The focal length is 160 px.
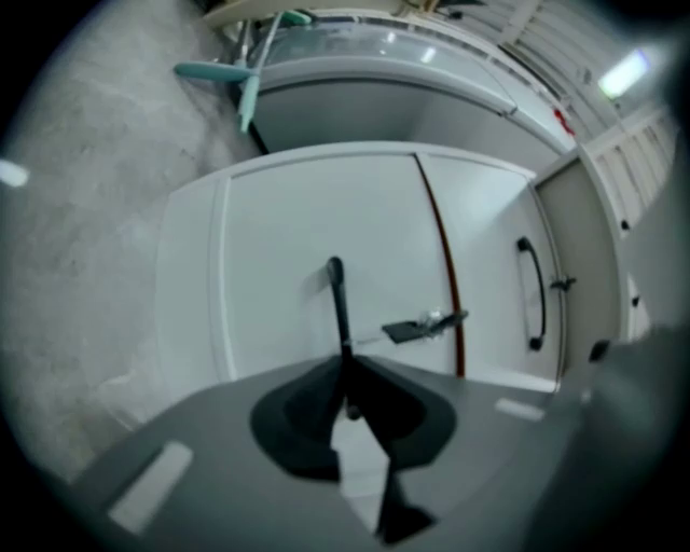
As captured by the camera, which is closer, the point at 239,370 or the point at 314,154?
the point at 239,370

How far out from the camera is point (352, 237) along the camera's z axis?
113mm

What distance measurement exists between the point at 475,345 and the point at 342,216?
0.149 m

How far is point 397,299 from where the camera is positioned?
10.8 cm

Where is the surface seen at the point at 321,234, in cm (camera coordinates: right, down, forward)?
(-1.7, -2.9, 11.3)

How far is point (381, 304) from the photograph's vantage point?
10.8 centimetres

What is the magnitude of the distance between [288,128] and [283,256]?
39.3 centimetres

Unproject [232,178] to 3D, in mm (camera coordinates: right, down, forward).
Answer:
(-103, -89, 117)

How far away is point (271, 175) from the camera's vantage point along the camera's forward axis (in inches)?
4.67

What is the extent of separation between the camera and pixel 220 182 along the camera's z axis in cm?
11.6

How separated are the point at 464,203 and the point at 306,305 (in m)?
0.159

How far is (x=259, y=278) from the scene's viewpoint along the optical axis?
0.353 feet

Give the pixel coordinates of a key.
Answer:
(422, 327)

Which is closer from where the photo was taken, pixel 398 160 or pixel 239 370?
pixel 239 370

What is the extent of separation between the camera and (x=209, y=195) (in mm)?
114

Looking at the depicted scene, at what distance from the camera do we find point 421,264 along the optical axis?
0.113 metres

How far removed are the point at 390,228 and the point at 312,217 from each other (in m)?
0.059
